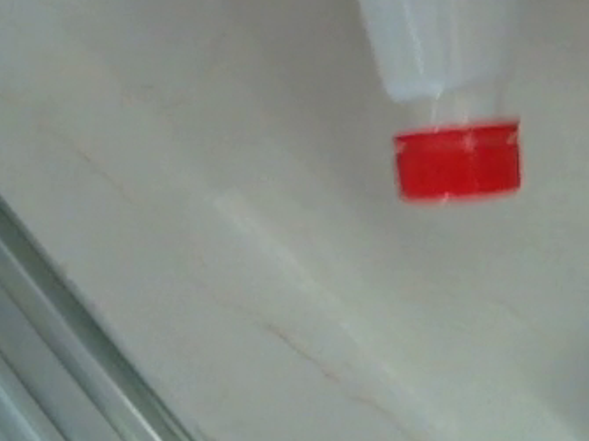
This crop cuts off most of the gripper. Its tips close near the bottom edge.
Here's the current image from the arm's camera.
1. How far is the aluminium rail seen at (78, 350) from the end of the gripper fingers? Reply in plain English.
Around 27.3 centimetres to the aluminium rail seen at (78, 350).
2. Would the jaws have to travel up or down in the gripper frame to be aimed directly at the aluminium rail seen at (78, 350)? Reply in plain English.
In the tool frame, pointing straight at the aluminium rail seen at (78, 350) requires the gripper to move down.
